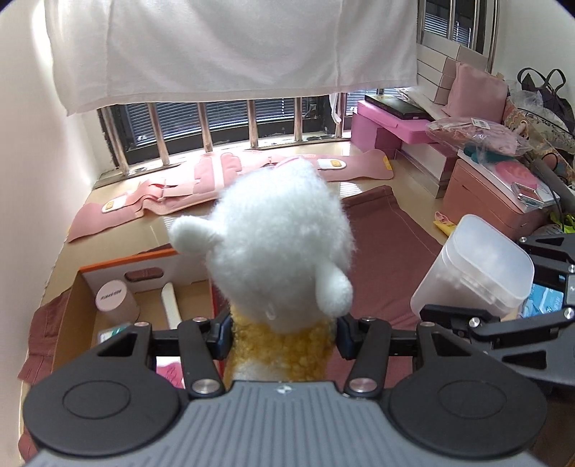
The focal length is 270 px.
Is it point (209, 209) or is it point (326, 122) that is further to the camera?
point (326, 122)

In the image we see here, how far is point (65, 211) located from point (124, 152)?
29.3 centimetres

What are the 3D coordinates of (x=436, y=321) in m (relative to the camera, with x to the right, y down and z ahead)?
(0.101, 0.053, 0.154)

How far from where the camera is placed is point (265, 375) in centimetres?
9.8

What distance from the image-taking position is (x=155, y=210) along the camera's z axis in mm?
541

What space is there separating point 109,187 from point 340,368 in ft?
2.474

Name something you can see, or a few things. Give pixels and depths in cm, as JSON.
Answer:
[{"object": "pink-lidded jar", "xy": [113, 299], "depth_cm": 31.7}, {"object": "white plush alpaca", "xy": [276, 244], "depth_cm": 7.4}, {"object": "box", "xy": [119, 263], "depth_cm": 34.5}, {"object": "maroon cloth", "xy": [381, 244], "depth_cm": 45.2}, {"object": "white cloth", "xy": [233, 46], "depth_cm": 48.4}, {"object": "white stick", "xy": [170, 305], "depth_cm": 35.3}]

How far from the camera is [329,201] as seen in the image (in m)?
0.081

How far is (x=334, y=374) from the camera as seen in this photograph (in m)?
0.294

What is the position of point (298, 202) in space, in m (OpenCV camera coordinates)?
(0.004, -0.011, 0.074)

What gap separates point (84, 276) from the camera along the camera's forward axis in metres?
0.339

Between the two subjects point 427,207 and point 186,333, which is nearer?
point 186,333

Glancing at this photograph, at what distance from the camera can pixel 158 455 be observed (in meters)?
0.035

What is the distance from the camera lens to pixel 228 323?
113 millimetres

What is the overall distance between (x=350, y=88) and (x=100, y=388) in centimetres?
74.7

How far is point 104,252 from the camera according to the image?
0.467m

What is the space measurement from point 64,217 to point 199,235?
0.686 m

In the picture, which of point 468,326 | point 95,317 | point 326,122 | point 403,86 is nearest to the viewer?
point 468,326
